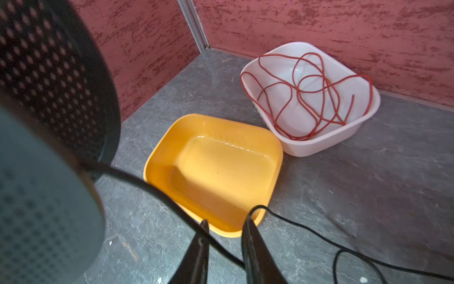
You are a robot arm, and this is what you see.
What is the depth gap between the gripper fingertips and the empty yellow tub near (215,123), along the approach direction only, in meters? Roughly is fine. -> 0.24
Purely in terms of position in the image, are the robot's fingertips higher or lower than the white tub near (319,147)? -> lower
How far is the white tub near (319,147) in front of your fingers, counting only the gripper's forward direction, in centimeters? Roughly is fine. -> 16
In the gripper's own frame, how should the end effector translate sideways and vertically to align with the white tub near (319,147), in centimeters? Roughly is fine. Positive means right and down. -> (15, 4)
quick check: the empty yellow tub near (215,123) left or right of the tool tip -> left
